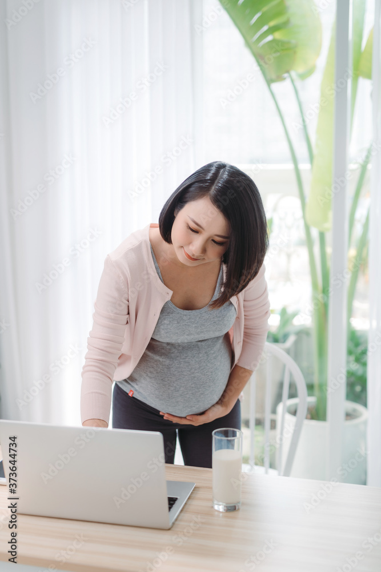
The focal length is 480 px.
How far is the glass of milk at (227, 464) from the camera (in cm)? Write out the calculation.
Edges: (227, 428), (227, 511)
Real size ~ 15.8 cm
Size in the image = 511 - 428 = 83 px
Depth = focal length * real size / size in the image = 480 * 15.8 / 83 = 91.4 cm
